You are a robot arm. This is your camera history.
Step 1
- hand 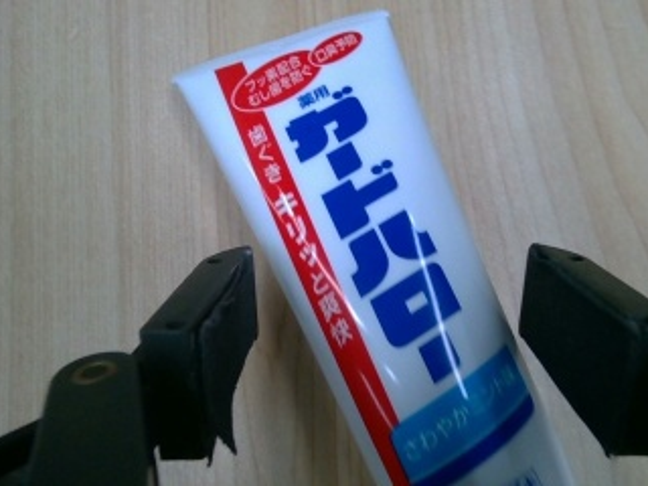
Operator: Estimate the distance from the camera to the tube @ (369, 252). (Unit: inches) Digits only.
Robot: 3.8
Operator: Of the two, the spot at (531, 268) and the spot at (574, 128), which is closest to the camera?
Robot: spot at (531, 268)
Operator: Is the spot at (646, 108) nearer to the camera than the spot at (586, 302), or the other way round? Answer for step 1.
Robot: spot at (586, 302)
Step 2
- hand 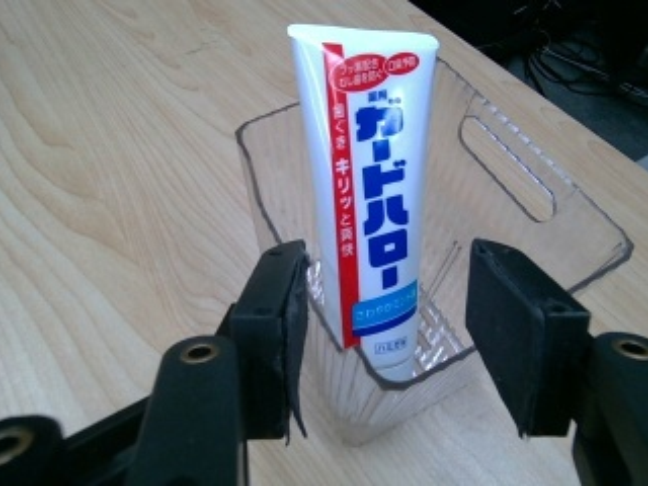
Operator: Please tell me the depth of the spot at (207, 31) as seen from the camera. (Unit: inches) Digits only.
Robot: 15.2
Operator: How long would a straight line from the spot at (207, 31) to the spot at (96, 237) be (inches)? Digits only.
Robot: 8.7
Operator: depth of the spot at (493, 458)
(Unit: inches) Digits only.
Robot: 7.8
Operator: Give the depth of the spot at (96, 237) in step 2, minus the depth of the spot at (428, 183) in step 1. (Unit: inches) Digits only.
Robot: 6.2
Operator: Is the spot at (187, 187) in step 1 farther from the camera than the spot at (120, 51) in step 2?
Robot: No.
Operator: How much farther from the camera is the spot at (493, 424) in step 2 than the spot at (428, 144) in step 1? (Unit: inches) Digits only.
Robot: 4.0
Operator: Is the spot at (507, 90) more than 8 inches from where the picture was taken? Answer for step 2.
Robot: Yes.
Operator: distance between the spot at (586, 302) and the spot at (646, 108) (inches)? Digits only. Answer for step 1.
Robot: 3.7
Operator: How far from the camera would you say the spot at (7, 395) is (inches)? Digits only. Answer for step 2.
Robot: 8.1
